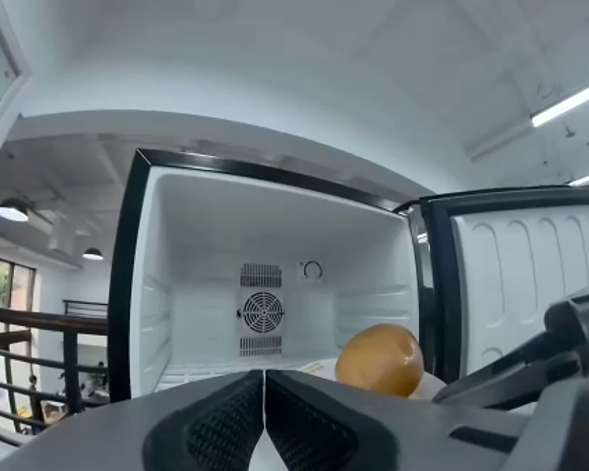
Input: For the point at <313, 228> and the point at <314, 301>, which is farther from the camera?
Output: The point at <314, 301>
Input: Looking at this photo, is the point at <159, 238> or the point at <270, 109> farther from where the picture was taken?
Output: The point at <270, 109>
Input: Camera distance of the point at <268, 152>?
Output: ~155.9cm
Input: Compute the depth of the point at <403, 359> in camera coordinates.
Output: ~14.7cm
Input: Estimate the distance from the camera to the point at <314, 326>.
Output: ~43.2cm
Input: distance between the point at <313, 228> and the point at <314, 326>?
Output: ~22.4cm
